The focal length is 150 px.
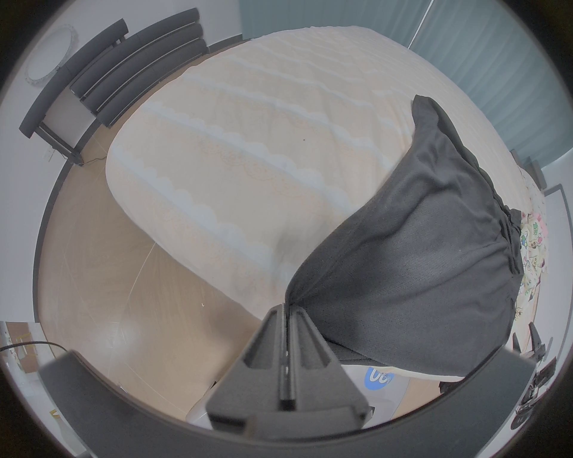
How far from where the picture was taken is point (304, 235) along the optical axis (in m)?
0.12

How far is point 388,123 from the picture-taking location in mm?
157

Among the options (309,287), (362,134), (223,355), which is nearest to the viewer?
(309,287)

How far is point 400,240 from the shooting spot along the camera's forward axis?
0.385ft

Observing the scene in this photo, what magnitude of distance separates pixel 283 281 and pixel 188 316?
0.58m

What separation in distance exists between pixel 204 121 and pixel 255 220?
5.23 inches

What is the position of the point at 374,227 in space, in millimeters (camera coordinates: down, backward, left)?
(-1, -118, -74)

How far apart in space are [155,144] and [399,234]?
268mm

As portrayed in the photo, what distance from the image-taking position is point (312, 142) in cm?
14.0

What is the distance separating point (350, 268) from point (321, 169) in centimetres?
8.8

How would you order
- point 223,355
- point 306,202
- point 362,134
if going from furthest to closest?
point 223,355 → point 362,134 → point 306,202

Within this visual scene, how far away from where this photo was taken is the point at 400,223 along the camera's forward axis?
0.12 m

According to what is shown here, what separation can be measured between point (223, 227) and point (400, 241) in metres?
0.15

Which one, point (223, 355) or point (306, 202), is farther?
point (223, 355)

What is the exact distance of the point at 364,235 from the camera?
4.61 inches

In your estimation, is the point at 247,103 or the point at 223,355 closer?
the point at 247,103

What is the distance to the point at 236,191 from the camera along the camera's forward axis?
124 millimetres

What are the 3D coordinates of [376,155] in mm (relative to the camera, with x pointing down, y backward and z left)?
(-79, -142, -97)

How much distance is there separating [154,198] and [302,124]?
0.17 meters

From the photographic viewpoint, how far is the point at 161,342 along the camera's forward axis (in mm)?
445

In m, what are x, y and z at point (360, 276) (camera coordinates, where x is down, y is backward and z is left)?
(0.038, -0.113, -0.059)

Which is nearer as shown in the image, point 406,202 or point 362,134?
point 406,202

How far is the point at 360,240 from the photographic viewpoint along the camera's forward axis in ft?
0.38
